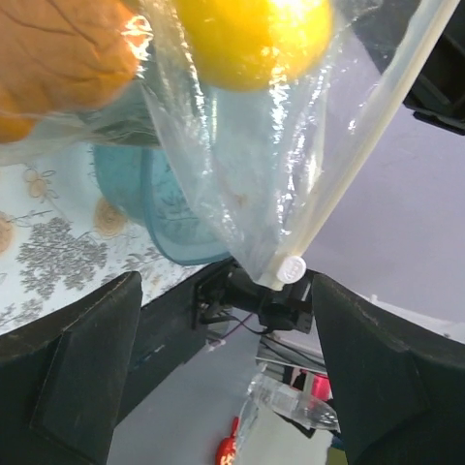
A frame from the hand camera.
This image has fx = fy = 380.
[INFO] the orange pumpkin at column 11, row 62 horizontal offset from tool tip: 5.7 cm to the left
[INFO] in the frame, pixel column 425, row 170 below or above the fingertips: above
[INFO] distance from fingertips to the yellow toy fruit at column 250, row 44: 8.6 cm
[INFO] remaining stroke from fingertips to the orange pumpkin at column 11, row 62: 1.9 cm
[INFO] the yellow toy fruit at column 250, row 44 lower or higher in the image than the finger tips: higher
